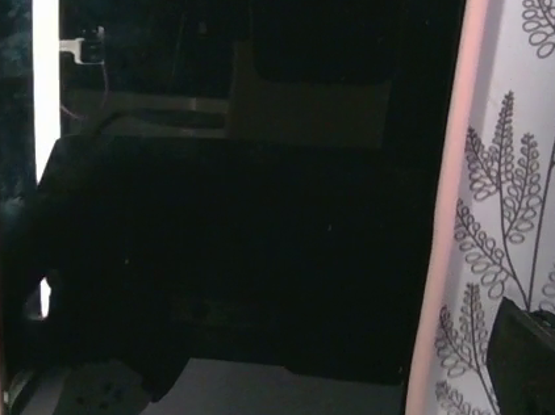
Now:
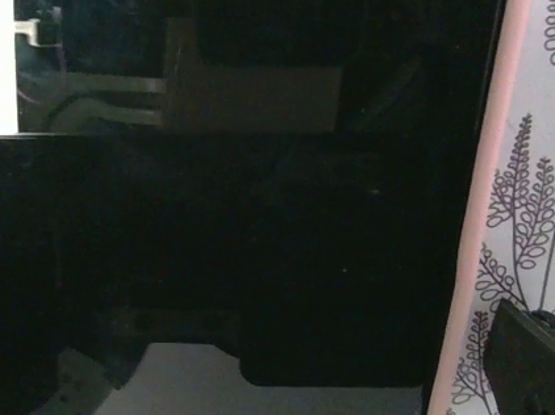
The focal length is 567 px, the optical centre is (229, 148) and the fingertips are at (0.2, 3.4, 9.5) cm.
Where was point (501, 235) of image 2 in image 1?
[489, 209]
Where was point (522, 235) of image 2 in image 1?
[510, 209]
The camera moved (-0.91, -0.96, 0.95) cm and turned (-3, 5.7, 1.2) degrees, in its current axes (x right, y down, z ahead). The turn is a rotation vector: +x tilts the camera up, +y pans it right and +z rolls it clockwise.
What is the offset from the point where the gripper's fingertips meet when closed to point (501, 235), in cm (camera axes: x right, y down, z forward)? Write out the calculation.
Match in image 1: (489, 209)
Lens distortion: small
Without the rotation = (489, 209) rotated by (3, -5.7, -1.2) degrees = (423, 173)
Shift in x = 423 − 501 = -78 px
Pixels from centre = 423 − 229 = 194 px
Depth = (focal length × move right − pixels from centre × move ahead) / shift = (567 × (-0.91) − 194 × 0.95) / (-78) = (-515.97 − 184.3) / (-78) = -700.27 / (-78) = 9.0 cm
Right of the camera = (x − centre x) × depth / focal length = (501 − 229) × 9.0 / 567 = 4.3 cm
Down from the camera = (y − centre y) × depth / focal length = (235 − 148) × 9.0 / 567 = 1.4 cm
Offset = (right, down, depth) − fingertips = (4.3, 1.4, 9.0) − (0.2, 3.4, 9.5) = (4.1, -2.0, -0.5) cm
Between the fingers? no
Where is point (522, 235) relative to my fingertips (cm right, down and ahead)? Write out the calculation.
Match in image 1: (510, 209)
Lens distortion: small
Without the rotation = (510, 209) rotated by (3, -5.7, -1.2) degrees = (443, 172)
Shift in x = 443 − 522 = -79 px
Pixels from centre = 443 − 229 = 214 px
Depth = (focal length × move right − pixels from centre × move ahead) / shift = (567 × (-0.91) − 214 × 0.95) / (-79) = (-515.97 − 203.3) / (-79) = -719.27 / (-79) = 9.1 cm
Right of the camera = (x − centre x) × depth / focal length = (522 − 229) × 9.1 / 567 = 4.7 cm
Down from the camera = (y − centre y) × depth / focal length = (235 − 148) × 9.1 / 567 = 1.4 cm
Offset = (right, down, depth) − fingertips = (4.7, 1.4, 9.1) − (0.2, 3.4, 9.5) = (4.5, -2.0, -0.4) cm
Between the fingers? no
